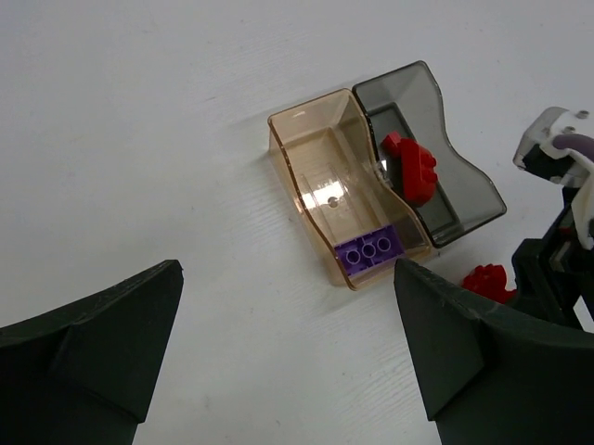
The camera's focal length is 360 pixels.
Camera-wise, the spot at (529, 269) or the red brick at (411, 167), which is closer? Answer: spot at (529, 269)
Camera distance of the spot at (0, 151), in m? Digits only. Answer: 0.327
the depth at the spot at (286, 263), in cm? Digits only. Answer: 34.3
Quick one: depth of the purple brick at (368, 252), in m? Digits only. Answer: 0.337
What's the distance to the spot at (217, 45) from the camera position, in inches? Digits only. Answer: 14.8
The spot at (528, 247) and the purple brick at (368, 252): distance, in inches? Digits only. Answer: 5.4
